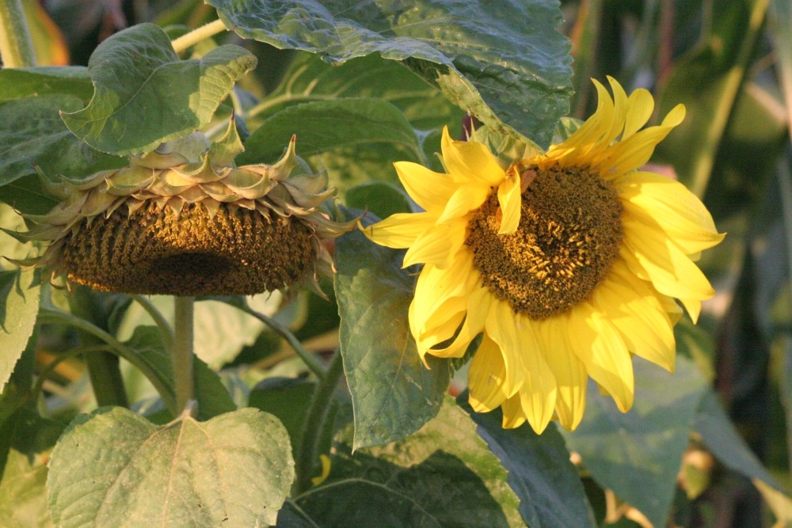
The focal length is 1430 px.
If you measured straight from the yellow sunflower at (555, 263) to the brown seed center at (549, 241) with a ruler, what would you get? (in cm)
1.4 cm
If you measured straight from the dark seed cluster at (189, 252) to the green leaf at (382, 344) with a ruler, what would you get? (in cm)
12.1 cm
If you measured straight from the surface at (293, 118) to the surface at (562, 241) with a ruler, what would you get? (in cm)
18.1 cm
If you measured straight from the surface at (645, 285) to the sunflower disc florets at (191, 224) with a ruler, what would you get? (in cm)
28.6 cm
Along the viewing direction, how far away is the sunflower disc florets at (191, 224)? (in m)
0.792 m
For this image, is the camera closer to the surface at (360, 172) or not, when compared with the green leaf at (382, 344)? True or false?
false
